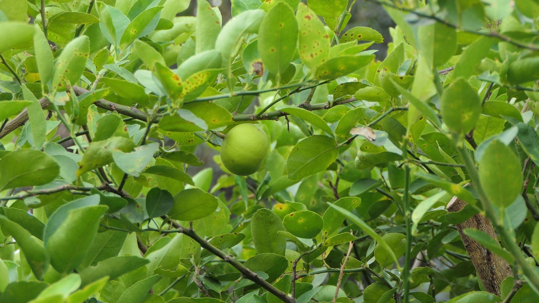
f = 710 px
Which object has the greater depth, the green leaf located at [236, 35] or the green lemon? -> green lemon
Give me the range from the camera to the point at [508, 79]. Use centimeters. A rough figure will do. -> 60
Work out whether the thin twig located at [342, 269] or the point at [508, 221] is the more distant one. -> thin twig located at [342, 269]
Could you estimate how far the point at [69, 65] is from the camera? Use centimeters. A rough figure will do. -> 65
